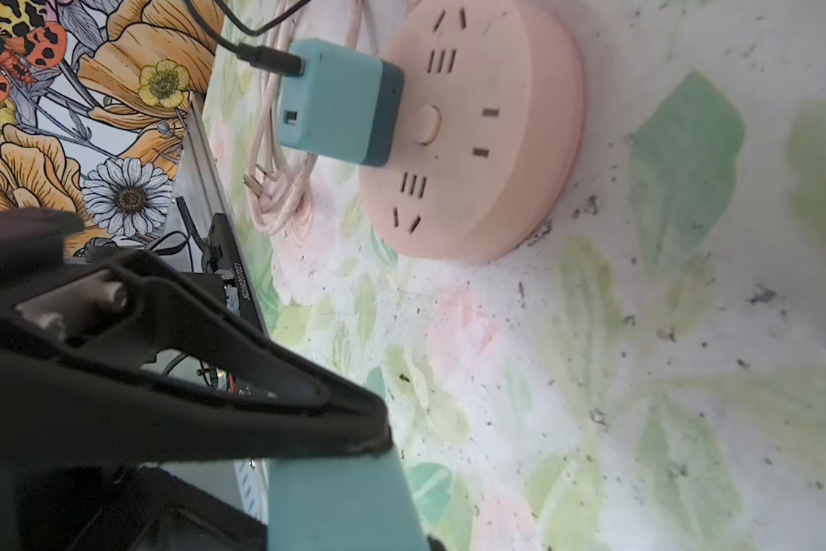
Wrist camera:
- Measure the width of the teal plug at pixel 340,98 from the image. No need to be exact. Tell me briefly.
- Around 50mm across.
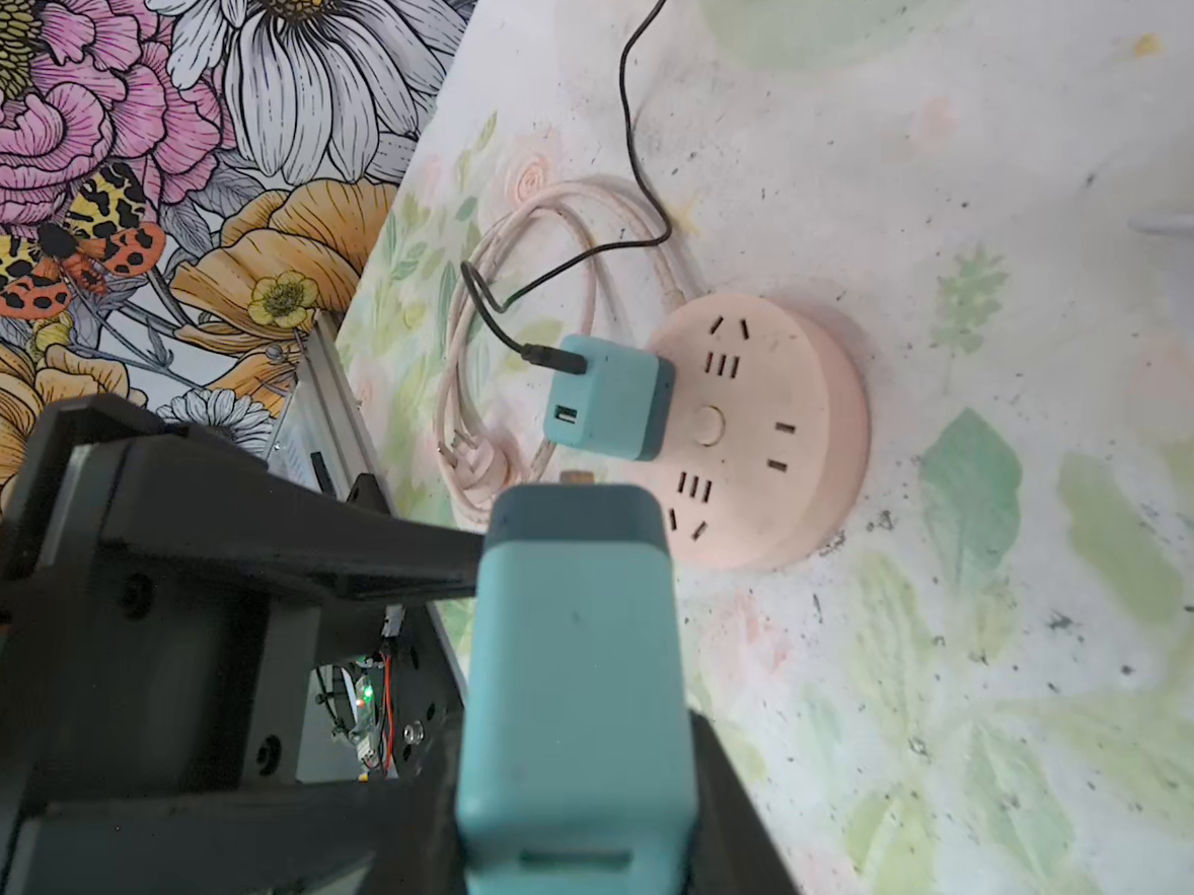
- Measure the width of the round power strip from the image. No need to be exact. Tell me briefly.
- Around 75mm across.
